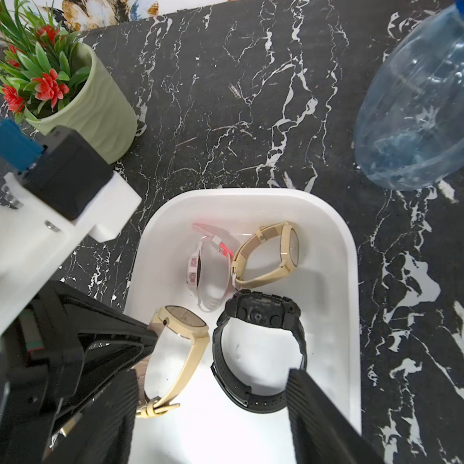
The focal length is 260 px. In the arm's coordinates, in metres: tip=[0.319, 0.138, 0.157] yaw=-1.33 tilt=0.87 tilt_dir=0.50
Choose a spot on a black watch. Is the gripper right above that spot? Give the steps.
Black watch: at (263, 310)
Going straight down, the gripper lands at: (269, 360)
Error right in the image ≈ 0.003 m
Error up in the image ≈ 0.035 m
Image right, in the arm's axes = (cos(yaw), sin(yaw)) = (cos(-1.33), sin(-1.33)) = (0.238, -0.971)
Image up, in the arm's axes = (-sin(yaw), cos(yaw)) = (0.971, 0.238)
Move = error right · image right + error up · image up = 0.003 · (0.238, -0.971) + 0.035 · (0.971, 0.238) = (0.035, 0.005) m
Target = tip + move = (0.319, 0.138) + (0.035, 0.005) = (0.354, 0.143) m
Distance to move = √(0.035² + 0.005²) = 0.035 m
Lined up (within 0.02 m)? 0.035 ≥ 0.02, so no
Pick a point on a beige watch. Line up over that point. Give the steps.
Beige watch: at (284, 231)
Going straight down, the gripper lands at: (269, 360)
Error right in the image ≈ 0.022 m
Error up in the image ≈ 0.099 m
Image right, in the arm's axes = (cos(yaw), sin(yaw)) = (cos(-1.33), sin(-1.33)) = (0.238, -0.971)
Image up, in the arm's axes = (-sin(yaw), cos(yaw)) = (0.971, 0.238)
Move = error right · image right + error up · image up = 0.022 · (0.238, -0.971) + 0.099 · (0.971, 0.238) = (0.101, 0.002) m
Target = tip + move = (0.319, 0.138) + (0.101, 0.002) = (0.420, 0.140) m
Distance to move = √(0.101² + 0.002²) = 0.101 m
Lined up before the move (within 0.02 m)? 0.101 ≥ 0.02, so no
